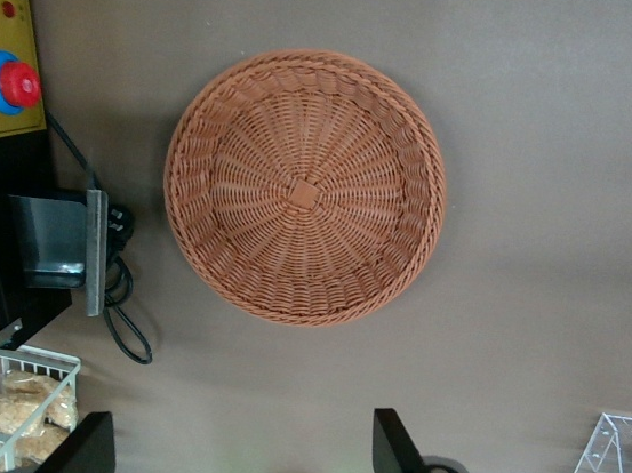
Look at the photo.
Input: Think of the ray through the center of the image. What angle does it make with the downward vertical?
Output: 21 deg
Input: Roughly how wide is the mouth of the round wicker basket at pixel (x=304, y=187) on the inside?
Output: 27.2 cm
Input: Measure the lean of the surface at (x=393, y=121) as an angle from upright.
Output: 26 deg
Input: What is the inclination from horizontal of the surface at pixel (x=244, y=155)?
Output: 8 deg
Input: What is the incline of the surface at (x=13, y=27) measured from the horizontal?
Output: 89 deg
